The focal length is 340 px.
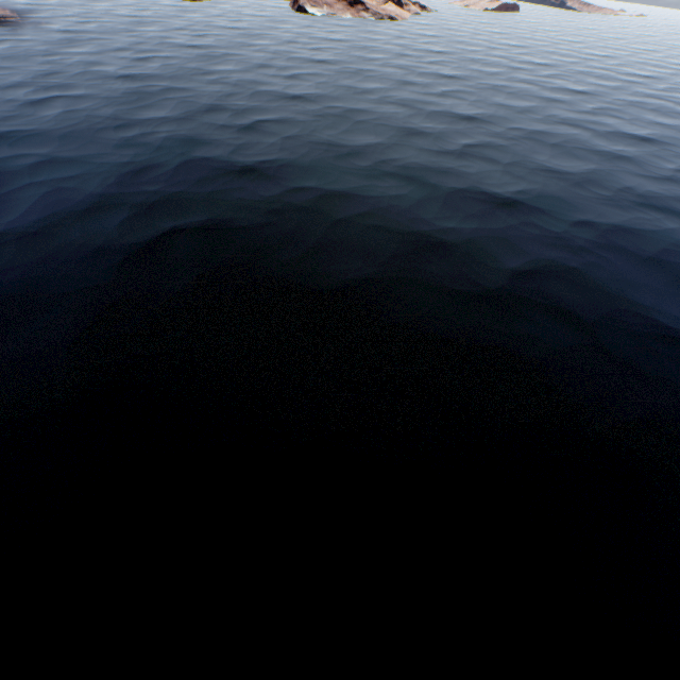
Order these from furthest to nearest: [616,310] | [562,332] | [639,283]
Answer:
[639,283], [616,310], [562,332]

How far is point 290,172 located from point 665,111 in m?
57.7

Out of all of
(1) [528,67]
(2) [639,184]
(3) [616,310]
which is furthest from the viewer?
(1) [528,67]

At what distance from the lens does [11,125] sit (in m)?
27.7

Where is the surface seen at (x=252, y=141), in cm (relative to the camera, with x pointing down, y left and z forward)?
(-1715, 759, 2942)

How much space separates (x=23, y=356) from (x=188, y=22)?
8331 centimetres

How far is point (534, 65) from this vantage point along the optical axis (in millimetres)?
63875

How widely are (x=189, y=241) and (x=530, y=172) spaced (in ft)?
93.7

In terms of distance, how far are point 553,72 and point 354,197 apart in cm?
6364

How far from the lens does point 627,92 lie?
5397 centimetres

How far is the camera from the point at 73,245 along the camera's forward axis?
1820 centimetres

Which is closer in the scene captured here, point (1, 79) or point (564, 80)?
point (1, 79)

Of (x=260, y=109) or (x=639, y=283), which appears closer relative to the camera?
(x=639, y=283)

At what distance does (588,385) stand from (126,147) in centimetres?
3463

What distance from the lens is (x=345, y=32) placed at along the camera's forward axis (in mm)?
72750

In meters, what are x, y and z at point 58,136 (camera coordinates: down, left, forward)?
(-16.25, 22.45, 27.16)

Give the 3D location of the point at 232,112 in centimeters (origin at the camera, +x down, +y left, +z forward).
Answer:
(-2281, 1079, 3403)

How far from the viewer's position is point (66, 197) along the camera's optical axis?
70.0 feet

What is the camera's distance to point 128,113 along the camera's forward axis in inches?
1249

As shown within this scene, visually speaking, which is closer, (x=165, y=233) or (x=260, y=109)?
(x=165, y=233)

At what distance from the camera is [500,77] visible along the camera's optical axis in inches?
2154

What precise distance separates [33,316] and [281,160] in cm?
2012

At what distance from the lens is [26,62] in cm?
4022
